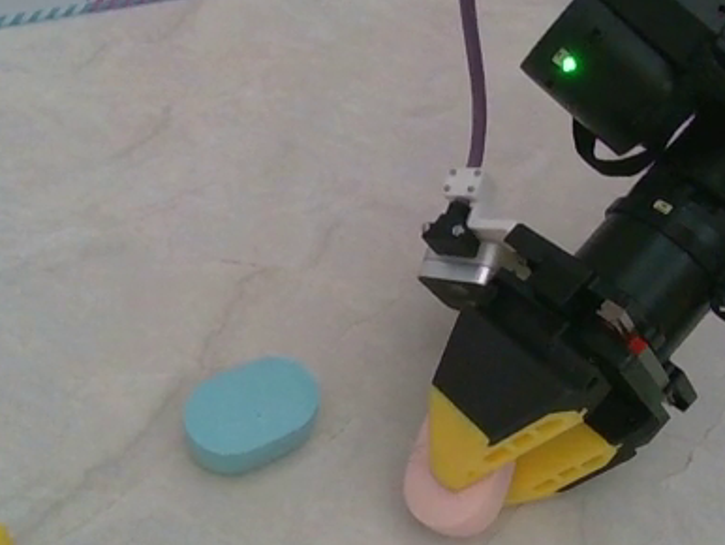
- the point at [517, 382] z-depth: 270 millimetres
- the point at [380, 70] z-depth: 541 millimetres
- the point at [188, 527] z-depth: 303 millimetres
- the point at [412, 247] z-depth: 425 millimetres
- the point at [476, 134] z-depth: 350 millimetres
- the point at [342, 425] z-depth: 344 millimetres
